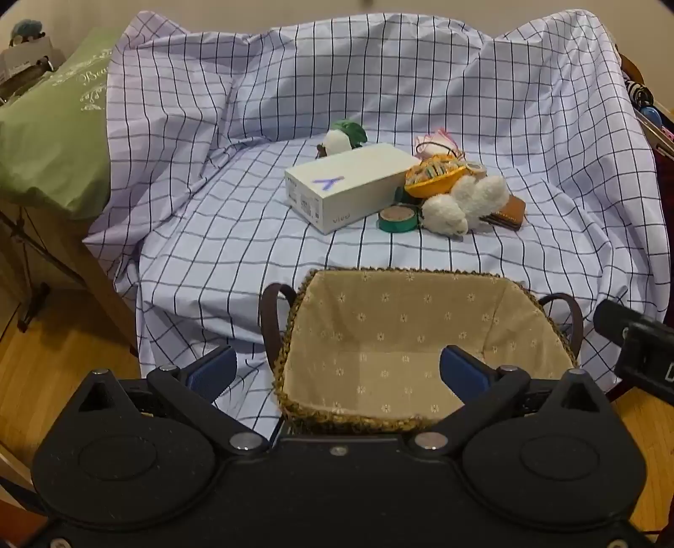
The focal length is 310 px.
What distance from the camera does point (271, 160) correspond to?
20.37 inches

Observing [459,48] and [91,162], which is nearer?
[91,162]

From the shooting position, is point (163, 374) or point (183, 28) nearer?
point (163, 374)

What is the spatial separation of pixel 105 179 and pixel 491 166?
0.631 metres

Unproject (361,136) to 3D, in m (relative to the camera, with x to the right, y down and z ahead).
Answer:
(0.036, -0.241, 0.509)

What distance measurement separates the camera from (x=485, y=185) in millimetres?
325

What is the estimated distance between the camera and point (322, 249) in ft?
1.137

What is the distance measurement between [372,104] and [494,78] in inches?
9.91

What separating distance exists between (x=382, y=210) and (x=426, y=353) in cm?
18.2

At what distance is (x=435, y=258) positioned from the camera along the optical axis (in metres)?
0.337

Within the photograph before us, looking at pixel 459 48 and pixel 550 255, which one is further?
pixel 459 48

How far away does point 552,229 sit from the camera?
0.374 m

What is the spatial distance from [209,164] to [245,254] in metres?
0.241

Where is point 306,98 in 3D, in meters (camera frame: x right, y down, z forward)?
(-0.063, -0.332, 0.525)

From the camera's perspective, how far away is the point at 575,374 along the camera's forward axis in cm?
7.5

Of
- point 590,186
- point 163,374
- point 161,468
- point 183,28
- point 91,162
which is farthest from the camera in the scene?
point 183,28

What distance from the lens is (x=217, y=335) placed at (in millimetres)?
340

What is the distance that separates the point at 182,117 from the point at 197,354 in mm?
363

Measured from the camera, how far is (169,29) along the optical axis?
1.416 ft

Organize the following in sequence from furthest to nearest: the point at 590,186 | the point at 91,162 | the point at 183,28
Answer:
the point at 183,28
the point at 590,186
the point at 91,162

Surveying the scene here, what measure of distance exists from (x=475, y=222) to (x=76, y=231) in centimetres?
51.8

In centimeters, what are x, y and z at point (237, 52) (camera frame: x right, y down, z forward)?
(-21.2, -45.8, 50.4)

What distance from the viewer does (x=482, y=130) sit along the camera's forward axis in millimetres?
525
